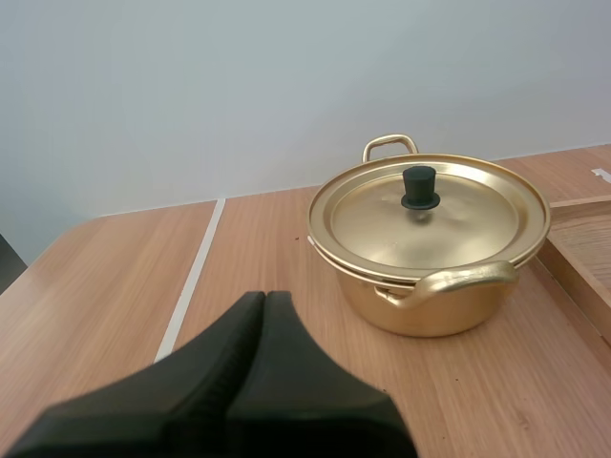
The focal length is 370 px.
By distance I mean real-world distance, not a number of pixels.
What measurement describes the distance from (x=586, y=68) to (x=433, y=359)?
0.389 metres

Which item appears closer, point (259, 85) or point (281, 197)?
point (259, 85)

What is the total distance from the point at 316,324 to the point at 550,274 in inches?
7.63

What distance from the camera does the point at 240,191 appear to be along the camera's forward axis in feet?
1.630

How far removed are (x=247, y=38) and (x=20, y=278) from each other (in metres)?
0.364

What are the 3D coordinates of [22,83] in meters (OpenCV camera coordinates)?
(-0.321, -0.161, 0.408)

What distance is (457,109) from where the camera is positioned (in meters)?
0.438

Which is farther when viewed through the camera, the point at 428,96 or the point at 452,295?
the point at 428,96

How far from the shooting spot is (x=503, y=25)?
1.275 ft

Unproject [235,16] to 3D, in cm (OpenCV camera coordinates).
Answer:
(-7.9, -21.7, 37.7)

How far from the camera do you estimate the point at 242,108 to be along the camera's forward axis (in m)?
0.432

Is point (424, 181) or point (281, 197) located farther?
point (281, 197)

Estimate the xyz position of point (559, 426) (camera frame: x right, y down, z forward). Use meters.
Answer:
(0.137, 0.110, 0.204)

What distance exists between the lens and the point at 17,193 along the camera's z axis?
1.583 feet

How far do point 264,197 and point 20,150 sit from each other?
303mm

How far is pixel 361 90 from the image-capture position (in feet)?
1.390

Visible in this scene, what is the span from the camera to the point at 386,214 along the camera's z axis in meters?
0.274

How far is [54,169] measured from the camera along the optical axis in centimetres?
46.8

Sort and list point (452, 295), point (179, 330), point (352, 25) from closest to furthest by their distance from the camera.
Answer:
point (452, 295)
point (179, 330)
point (352, 25)

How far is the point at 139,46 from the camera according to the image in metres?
0.391

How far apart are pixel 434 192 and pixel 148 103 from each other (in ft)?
1.109

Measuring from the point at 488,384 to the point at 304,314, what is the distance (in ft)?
0.460

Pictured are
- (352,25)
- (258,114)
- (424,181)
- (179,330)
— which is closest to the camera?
(424,181)
